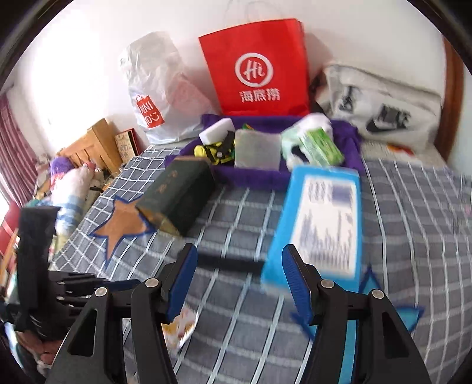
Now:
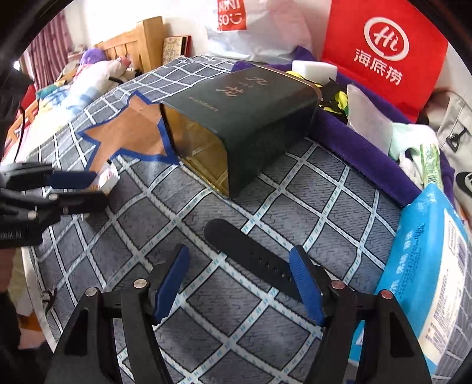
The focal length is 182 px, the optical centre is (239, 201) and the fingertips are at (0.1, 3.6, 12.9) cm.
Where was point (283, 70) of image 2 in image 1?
[192, 149]
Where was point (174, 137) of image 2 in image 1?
[149, 219]
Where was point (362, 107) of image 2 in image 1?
[249, 141]
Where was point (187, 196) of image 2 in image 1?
[165, 244]
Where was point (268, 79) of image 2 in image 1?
[178, 170]
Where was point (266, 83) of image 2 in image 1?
[177, 175]
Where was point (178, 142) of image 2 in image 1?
[152, 221]
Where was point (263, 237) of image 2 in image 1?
[204, 247]
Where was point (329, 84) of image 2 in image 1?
[227, 136]
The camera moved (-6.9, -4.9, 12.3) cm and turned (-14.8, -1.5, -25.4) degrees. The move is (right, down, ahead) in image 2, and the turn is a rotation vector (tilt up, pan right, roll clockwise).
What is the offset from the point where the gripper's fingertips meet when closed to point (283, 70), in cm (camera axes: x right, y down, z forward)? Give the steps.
Match in image 1: (192, 149)
Lens distortion: too large to triangulate
Depth ≈ 21.9 cm
Right of the camera ≈ 6.7 cm
Down from the camera ≈ -19.9 cm
From the fingertips = (right, down, depth) - fingertips = (6.7, -19.9, 21.9) - (0.1, 3.6, 12.9) = (6.6, -23.5, 9.0) cm
Between the fingers? no
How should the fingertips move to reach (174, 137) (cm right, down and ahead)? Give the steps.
Match in image 1: (149, 219)
Lens distortion: too large to triangulate
Depth ≈ 14.0 cm
Right of the camera ≈ -5.5 cm
Down from the camera ≈ -5.3 cm
From the fingertips = (right, down, depth) - fingertips = (-5.5, -5.3, 14.0) - (0.1, 3.6, 12.9) = (-5.6, -8.9, 1.1) cm
Between the fingers? no
